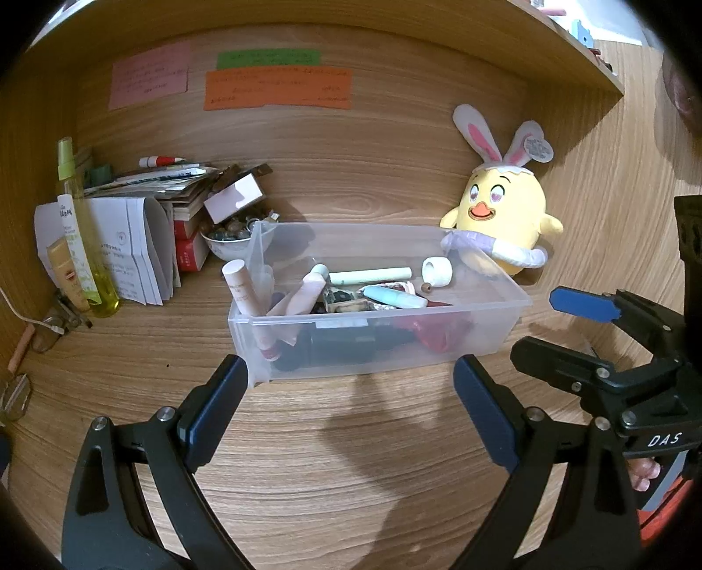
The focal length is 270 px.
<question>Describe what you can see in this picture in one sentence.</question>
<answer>A clear plastic container holding assorted tubes and small items sits on a wooden surface, with a plush toy wearing bunny ears behind it on the right, papers, a bottle and a bowl on the left, paper notes on the back panel, and dark gripper jaws in the foreground.</answer>
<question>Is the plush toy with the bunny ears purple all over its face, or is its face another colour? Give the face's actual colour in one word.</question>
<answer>Yellow</answer>
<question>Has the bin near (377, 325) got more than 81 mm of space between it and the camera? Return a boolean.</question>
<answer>True</answer>
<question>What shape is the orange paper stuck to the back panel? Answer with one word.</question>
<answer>Rectangular</answer>
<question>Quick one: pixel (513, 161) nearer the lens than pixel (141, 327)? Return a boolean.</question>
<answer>False</answer>
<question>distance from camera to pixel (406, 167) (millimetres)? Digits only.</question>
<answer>395</answer>
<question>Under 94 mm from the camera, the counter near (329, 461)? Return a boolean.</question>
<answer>False</answer>
